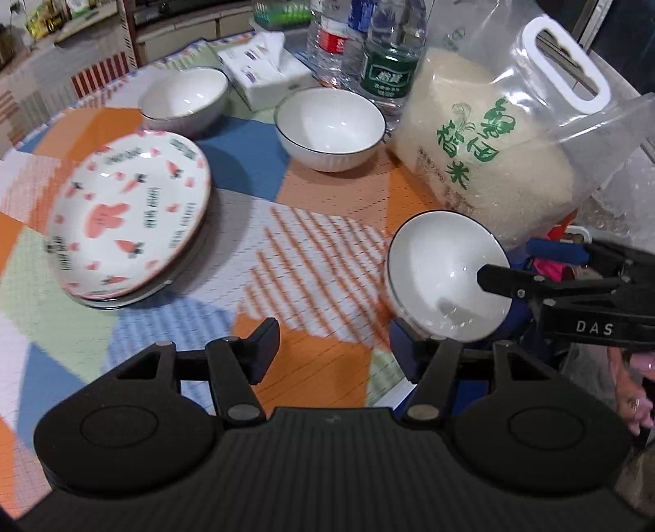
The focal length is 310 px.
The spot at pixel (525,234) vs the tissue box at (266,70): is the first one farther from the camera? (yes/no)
No

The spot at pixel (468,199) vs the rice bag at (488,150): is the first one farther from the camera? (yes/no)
Yes

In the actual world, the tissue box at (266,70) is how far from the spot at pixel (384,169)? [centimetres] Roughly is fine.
21 centimetres

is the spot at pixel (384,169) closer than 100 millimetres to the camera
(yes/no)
No

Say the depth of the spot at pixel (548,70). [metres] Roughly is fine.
0.18 metres

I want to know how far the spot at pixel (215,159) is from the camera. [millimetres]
340 millimetres

